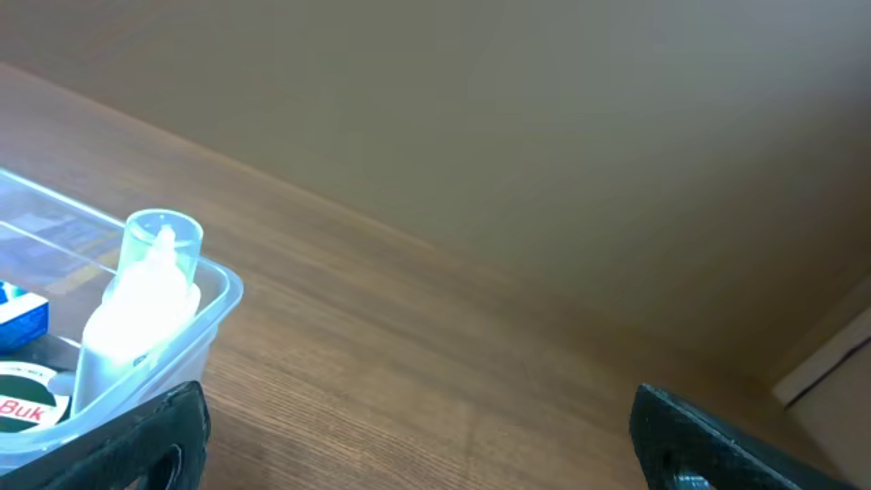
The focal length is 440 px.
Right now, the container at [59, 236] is 28.1 centimetres from the gripper tips.
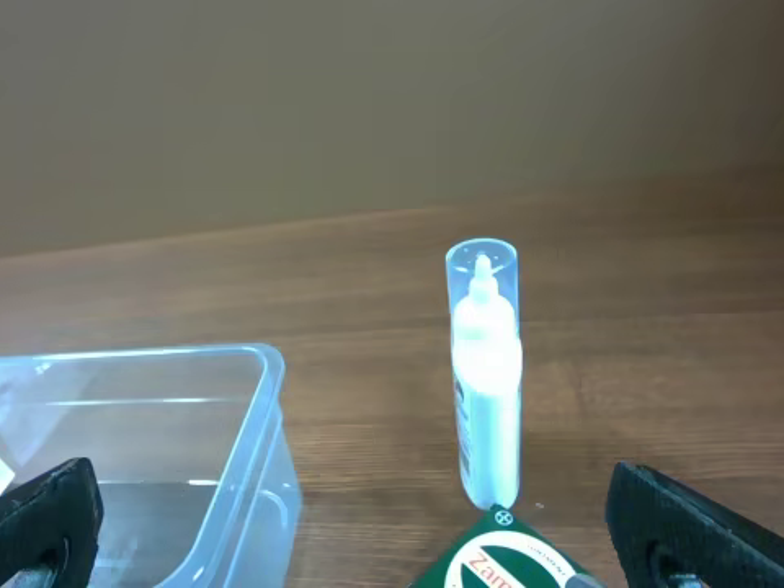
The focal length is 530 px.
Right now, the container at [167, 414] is 23.5 centimetres from the gripper tips.
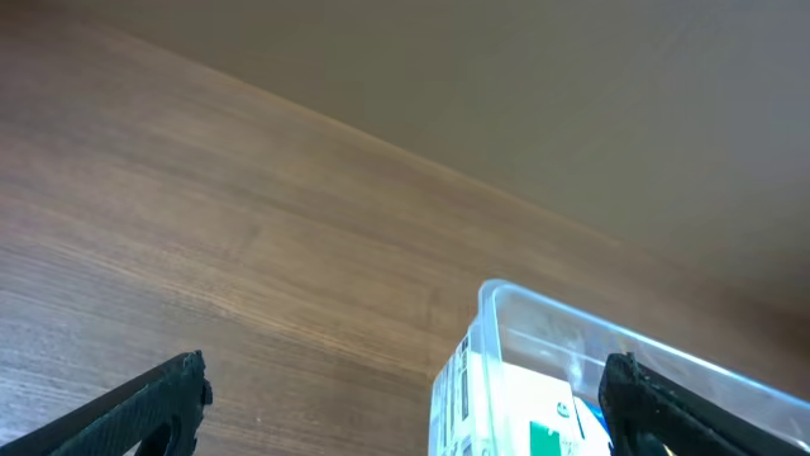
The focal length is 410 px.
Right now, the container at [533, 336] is 21.7 centimetres from the gripper tips.
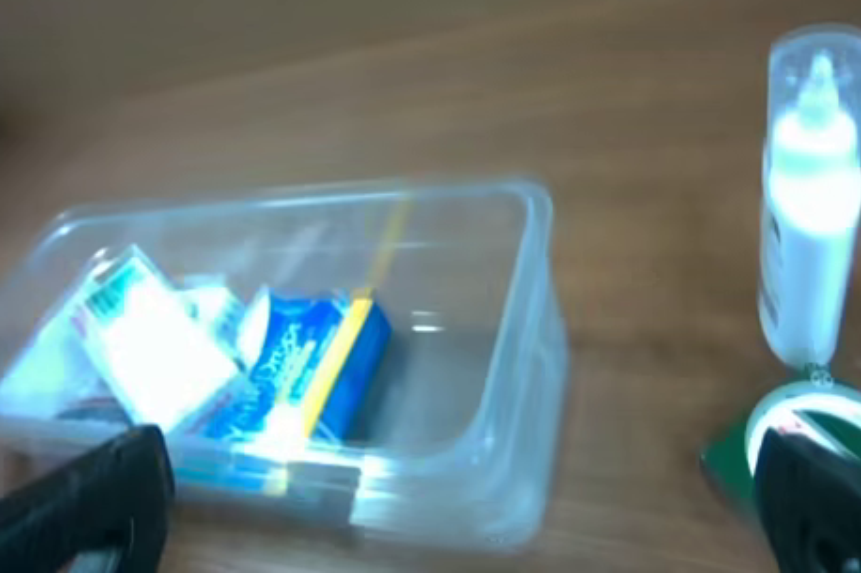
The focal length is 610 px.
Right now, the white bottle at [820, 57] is 16.4 centimetres from the gripper tips.
